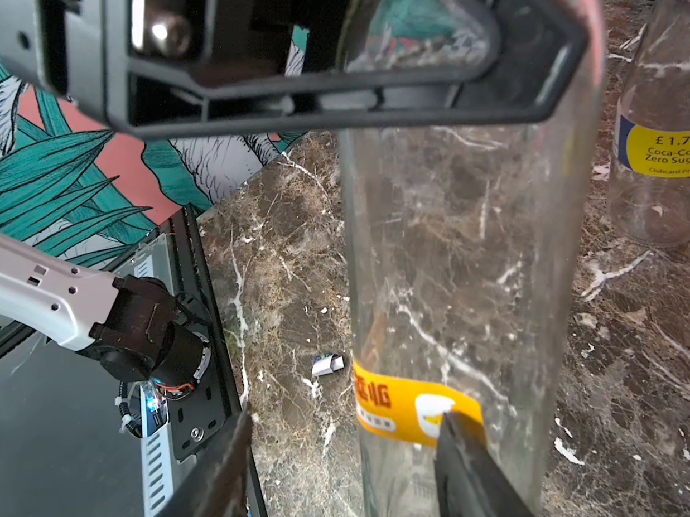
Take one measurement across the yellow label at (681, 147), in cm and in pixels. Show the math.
Actual size ≈ 3.3 cm
Opposite edges: (681, 131), (682, 177)
Apparent size = √((682 - 681)² + (177 - 131)²) = 46 px
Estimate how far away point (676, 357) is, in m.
0.286
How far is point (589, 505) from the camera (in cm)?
26.1
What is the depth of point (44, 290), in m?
0.323
